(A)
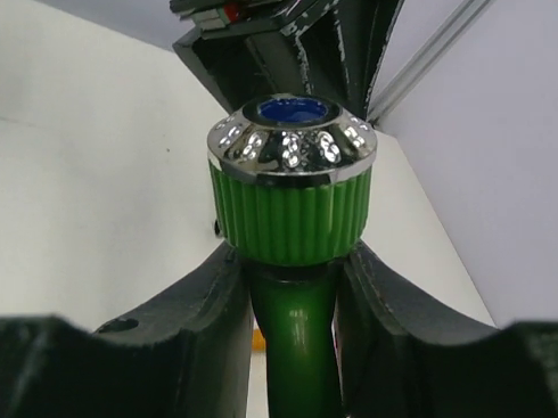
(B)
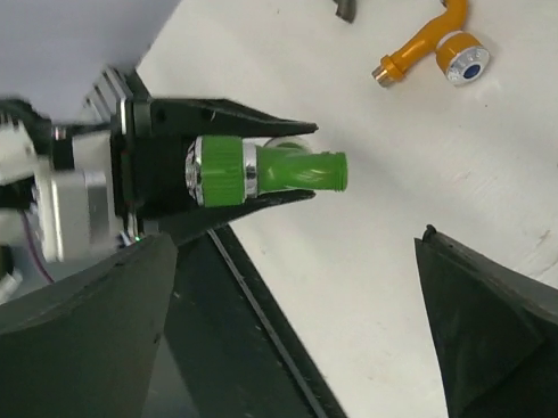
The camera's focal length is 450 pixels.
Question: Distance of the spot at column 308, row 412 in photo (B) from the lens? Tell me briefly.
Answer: 43.2 cm or so.

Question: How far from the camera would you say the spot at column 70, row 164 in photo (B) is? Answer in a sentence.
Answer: Its depth is about 20.4 cm.

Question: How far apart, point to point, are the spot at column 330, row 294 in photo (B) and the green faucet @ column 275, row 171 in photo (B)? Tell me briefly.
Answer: Roughly 24.3 cm.

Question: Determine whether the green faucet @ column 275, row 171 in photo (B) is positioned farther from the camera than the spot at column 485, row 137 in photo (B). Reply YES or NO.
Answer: NO

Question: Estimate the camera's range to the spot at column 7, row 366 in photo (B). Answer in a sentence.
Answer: I'd estimate 6.7 cm.

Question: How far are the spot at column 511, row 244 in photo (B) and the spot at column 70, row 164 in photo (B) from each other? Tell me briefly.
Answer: 31.6 cm or so.

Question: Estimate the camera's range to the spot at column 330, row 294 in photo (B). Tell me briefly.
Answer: Looks like 43.8 cm.

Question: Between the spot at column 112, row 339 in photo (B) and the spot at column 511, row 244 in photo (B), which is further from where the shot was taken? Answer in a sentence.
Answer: The spot at column 511, row 244 in photo (B) lies farther out.

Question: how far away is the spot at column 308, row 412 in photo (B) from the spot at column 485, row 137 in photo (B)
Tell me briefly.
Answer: Just about 30.3 cm.

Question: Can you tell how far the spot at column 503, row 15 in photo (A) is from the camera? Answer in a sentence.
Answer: I'd say 68.2 cm.

